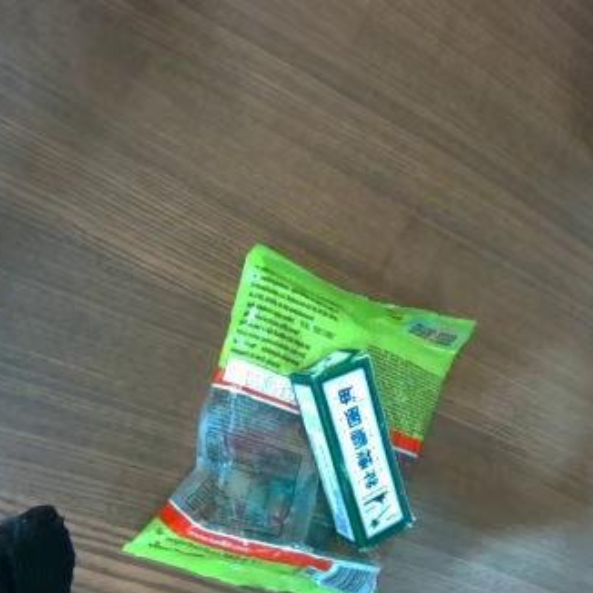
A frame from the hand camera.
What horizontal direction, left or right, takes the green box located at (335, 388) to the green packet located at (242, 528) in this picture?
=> left
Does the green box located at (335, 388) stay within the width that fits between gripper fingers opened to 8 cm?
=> yes
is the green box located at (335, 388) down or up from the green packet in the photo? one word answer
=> up
